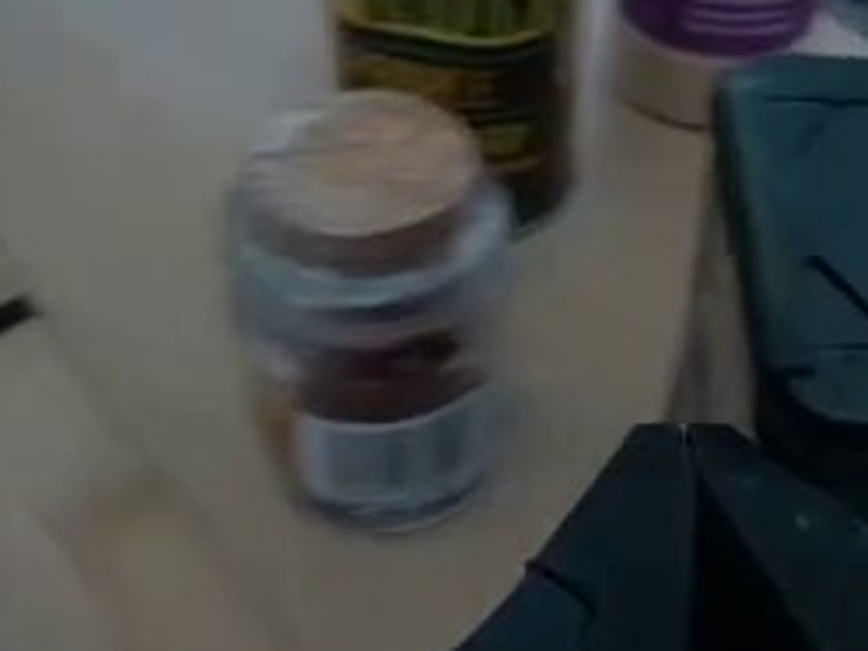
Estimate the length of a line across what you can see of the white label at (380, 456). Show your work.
Physical size ~ 2.7 cm
Opposite edges: (301, 469), (488, 440)
Apparent size = sqrt((488 - 301)**2 + (469 - 440)**2) = 189 px
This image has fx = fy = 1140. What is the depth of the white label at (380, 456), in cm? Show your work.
Depth = focal length * physical size / apparent size = 1140 * 2.7 / 189 = 16.3 cm
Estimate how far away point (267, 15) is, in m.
0.277
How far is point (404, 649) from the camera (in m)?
0.162
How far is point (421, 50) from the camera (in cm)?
19.4
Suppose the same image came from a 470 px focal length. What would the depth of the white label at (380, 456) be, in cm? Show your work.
Depth = focal length * physical size / apparent size = 470 * 2.7 / 189 = 6.7 cm
